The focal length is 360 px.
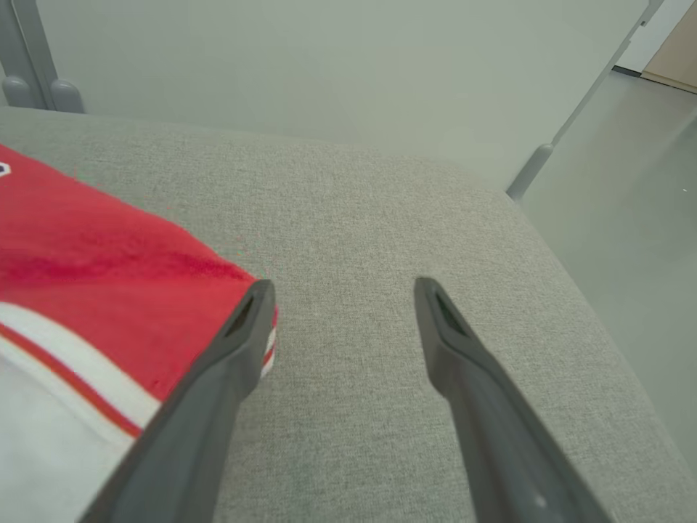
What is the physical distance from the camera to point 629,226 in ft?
3.843

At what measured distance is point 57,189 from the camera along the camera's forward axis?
149mm

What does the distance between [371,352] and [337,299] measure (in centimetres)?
3.8

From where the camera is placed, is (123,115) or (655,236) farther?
(655,236)

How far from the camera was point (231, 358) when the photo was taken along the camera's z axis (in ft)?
0.257

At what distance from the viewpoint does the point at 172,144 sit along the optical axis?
0.286 meters

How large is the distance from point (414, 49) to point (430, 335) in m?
0.638

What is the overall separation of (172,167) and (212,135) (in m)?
0.073

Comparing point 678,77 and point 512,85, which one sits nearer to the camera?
point 512,85

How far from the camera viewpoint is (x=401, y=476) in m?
0.167

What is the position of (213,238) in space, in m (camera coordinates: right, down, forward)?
(-0.086, -0.015, 0.223)

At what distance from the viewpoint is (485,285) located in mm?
270

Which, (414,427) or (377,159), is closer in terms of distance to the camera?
(414,427)

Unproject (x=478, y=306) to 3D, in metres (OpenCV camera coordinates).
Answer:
(0.090, 0.031, 0.254)

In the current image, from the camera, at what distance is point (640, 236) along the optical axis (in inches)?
45.54

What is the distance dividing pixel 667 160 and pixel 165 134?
2208mm

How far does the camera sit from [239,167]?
0.286 metres
